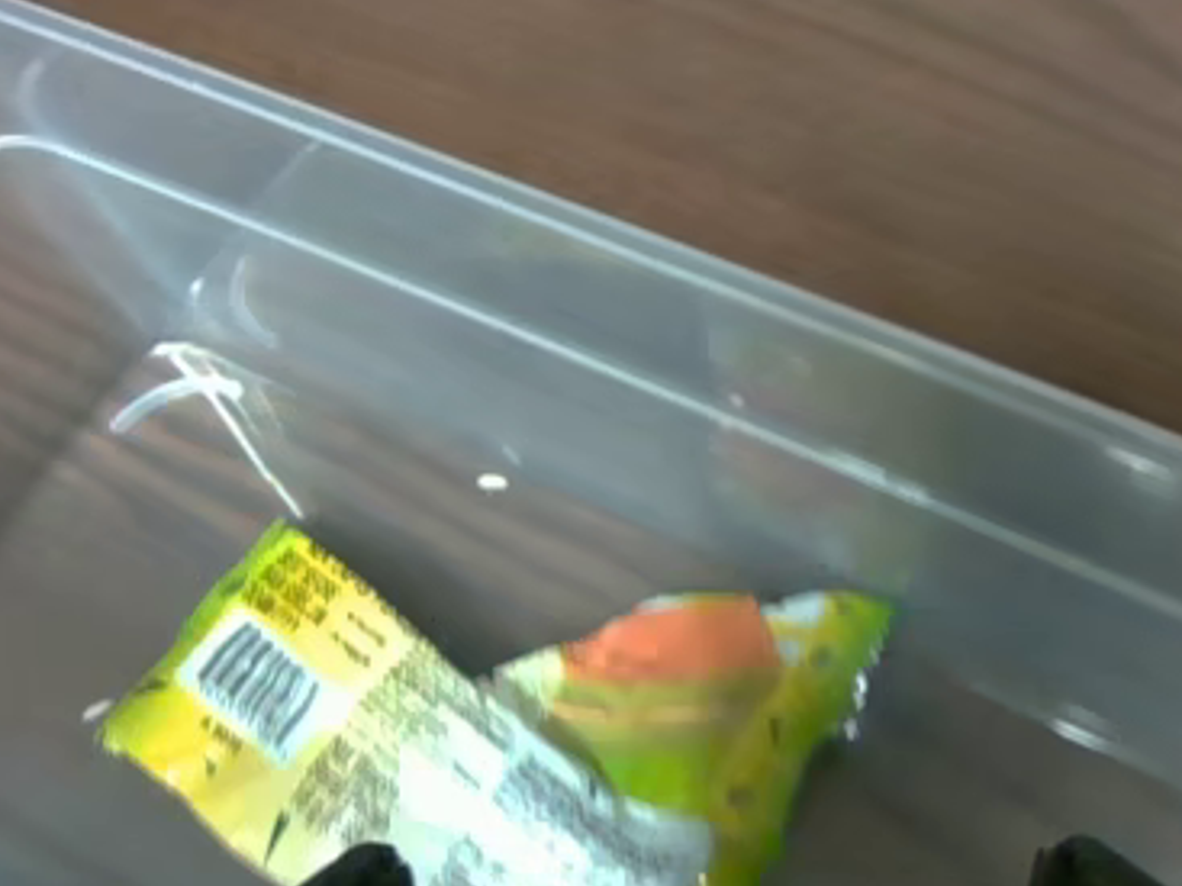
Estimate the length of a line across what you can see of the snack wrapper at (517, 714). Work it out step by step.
True span ≈ 11.7 cm
Endpoints: (250, 556), (768, 863)
Apparent span = √((768 − 250)² + (863 − 556)²) = 602 px
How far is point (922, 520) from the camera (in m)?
0.17
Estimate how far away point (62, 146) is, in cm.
18.8
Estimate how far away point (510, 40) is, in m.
0.29
